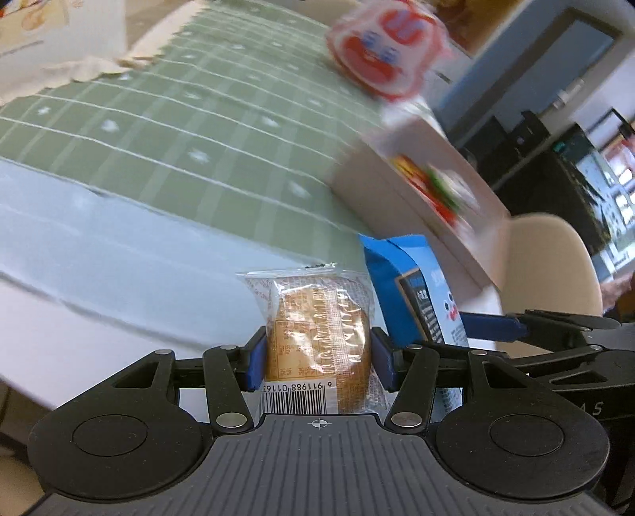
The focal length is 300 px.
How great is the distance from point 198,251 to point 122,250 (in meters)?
0.058

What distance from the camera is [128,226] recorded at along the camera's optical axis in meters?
0.188

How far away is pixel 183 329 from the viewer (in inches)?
6.98

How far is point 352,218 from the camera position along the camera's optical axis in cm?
29.8

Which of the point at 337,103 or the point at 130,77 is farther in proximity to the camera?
the point at 337,103

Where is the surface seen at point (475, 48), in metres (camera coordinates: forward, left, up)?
(1.067, -0.806, 1.091)

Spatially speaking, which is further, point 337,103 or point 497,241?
point 337,103

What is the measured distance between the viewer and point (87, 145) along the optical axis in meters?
0.194

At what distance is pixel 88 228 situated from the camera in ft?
0.558

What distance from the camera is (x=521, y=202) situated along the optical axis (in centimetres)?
185.0

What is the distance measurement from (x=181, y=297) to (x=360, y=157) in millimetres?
198

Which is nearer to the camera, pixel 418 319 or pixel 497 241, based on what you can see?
pixel 418 319

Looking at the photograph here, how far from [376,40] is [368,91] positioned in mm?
110

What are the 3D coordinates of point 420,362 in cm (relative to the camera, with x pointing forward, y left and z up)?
(8.7, -3.3, -3.2)

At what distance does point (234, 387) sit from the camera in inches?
2.90

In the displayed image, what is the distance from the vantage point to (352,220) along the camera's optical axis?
0.296 meters

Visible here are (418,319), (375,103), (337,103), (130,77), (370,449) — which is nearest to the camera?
(370,449)

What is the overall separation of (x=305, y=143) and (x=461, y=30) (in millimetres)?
1545

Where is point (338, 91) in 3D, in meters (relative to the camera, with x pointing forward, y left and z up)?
(0.442, -0.034, 0.285)

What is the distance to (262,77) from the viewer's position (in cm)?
36.5

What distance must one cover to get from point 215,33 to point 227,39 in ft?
0.107

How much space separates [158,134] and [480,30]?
1663 millimetres

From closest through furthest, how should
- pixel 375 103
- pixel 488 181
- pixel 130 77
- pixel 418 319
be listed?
pixel 418 319, pixel 130 77, pixel 375 103, pixel 488 181
